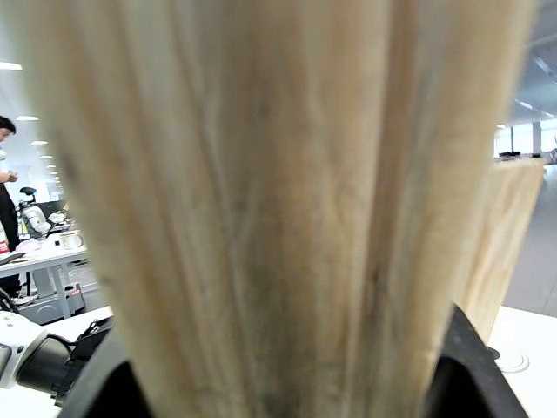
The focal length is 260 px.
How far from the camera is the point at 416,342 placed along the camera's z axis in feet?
0.177

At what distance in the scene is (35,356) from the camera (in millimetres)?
286

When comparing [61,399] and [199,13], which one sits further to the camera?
[61,399]

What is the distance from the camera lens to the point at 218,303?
0.167 ft

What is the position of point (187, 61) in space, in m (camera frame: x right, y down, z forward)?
(-0.015, -0.024, 0.040)

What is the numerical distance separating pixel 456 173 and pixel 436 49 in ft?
0.065

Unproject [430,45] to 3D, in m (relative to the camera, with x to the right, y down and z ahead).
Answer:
(0.022, -0.027, 0.040)

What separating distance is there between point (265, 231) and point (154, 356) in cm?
3.5

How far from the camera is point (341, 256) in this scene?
0.049m

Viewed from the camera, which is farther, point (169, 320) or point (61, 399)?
point (61, 399)

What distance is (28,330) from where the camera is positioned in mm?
294

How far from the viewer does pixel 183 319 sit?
0.173 feet

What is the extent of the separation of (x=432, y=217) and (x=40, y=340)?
0.416m

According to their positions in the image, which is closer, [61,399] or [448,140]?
[448,140]

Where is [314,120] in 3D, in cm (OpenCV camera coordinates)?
(0.4, -1.7, 4.3)

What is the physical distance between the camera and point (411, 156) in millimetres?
45

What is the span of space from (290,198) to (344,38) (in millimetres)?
25

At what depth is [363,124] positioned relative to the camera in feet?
0.144

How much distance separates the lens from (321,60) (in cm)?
4.1

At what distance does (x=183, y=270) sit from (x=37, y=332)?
1.254ft

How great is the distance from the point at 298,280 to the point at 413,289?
0.88 inches
